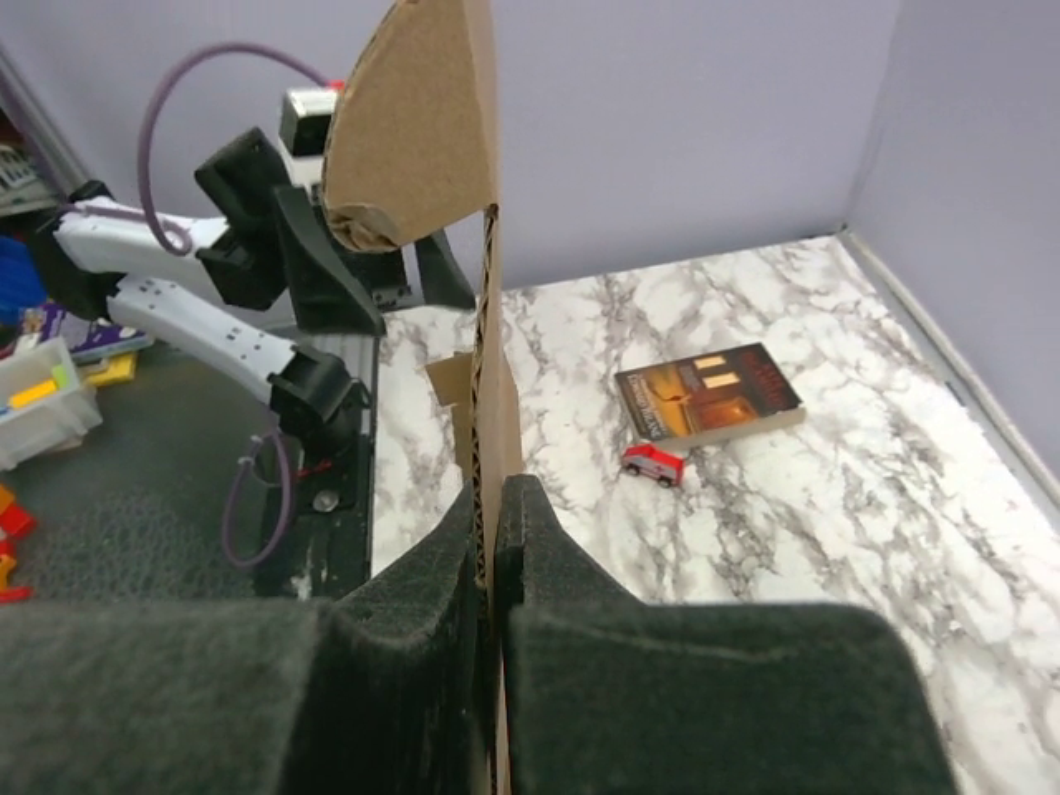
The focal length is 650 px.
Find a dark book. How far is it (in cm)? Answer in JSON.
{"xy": [708, 398], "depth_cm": 78.7}
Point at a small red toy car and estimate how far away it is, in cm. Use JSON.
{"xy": [641, 459], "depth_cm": 72.6}
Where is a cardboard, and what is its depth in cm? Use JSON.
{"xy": [409, 153], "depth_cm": 12.3}
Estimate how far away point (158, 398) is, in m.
0.923
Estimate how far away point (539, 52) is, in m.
0.777
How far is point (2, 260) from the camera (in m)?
1.995
